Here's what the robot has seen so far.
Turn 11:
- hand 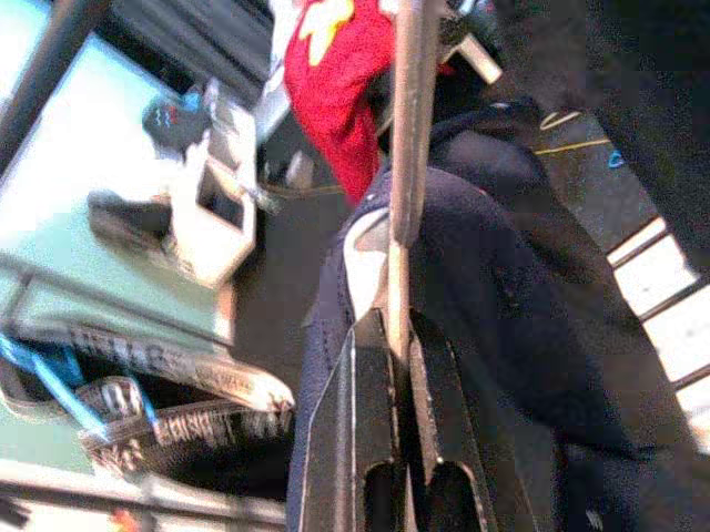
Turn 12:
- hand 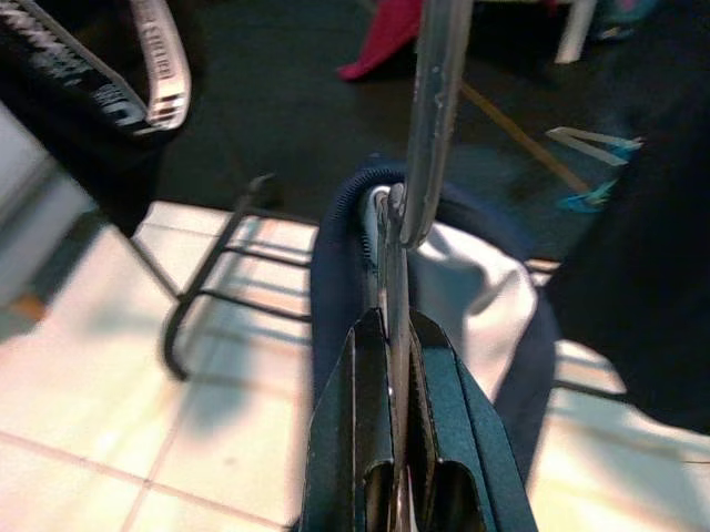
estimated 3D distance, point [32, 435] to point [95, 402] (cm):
11.8
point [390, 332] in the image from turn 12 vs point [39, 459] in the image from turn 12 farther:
point [39, 459] in the image from turn 12
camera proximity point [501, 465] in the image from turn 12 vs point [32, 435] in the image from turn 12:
point [501, 465] in the image from turn 12
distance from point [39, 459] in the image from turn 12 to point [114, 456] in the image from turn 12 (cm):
13.9
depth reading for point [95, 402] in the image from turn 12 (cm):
86.8
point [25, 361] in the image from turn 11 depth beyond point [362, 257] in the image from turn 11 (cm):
22.3
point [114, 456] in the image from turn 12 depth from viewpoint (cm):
81.4
